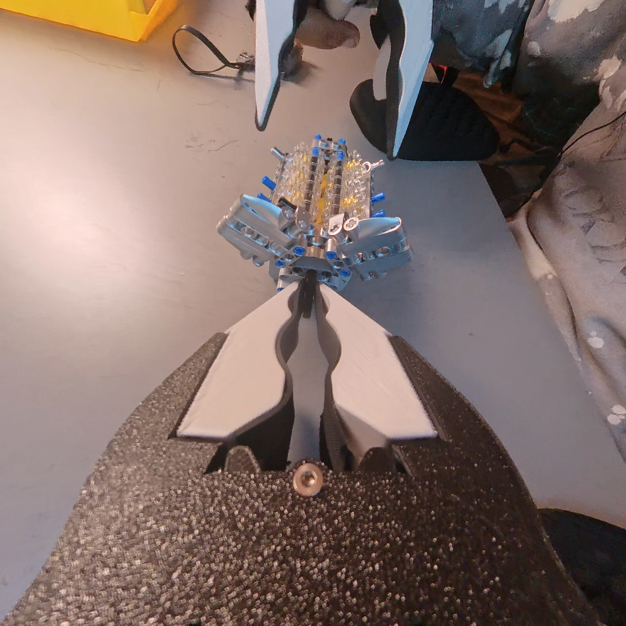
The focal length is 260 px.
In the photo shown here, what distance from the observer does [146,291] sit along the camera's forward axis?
171 mm

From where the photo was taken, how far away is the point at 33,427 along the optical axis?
13.1cm

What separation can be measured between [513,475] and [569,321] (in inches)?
9.96

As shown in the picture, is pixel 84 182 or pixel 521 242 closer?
pixel 84 182

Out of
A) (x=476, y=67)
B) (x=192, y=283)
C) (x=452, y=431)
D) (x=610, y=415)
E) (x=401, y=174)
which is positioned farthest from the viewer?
(x=476, y=67)

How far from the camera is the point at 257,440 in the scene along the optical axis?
6.6 cm

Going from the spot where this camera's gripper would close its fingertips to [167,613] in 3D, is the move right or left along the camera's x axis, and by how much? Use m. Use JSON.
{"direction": "left", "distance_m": 0.021}

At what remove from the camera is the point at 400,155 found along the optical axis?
0.934 ft

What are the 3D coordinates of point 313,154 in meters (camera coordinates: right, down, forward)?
(0.000, -0.096, 0.159)

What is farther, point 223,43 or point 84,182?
point 223,43

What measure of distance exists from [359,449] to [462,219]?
10.76 inches

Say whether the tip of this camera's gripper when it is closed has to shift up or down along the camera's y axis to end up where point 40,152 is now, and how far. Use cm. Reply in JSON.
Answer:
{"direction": "up", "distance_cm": 10.7}

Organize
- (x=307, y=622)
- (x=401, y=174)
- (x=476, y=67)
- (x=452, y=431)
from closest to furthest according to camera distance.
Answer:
(x=307, y=622) → (x=452, y=431) → (x=401, y=174) → (x=476, y=67)

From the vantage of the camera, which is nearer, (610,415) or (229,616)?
(229,616)

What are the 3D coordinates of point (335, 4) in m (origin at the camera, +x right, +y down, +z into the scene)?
(0.017, -0.223, 0.189)

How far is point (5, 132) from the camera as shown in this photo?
19.9 centimetres

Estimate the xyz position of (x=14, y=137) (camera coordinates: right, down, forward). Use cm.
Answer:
(-22.6, -13.3, 19.9)

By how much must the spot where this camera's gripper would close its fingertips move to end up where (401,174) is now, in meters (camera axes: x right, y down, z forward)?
(0.093, -0.132, 0.125)

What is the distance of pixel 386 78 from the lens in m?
0.177

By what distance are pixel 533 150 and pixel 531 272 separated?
2186mm

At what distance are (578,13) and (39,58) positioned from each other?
49.1 cm

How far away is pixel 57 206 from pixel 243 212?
0.167 meters

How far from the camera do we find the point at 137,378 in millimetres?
149

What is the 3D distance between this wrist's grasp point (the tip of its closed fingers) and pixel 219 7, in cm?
45.2

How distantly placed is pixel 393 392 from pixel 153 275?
0.172m

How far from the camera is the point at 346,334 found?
9.7 cm

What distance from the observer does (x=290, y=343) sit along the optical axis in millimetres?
101
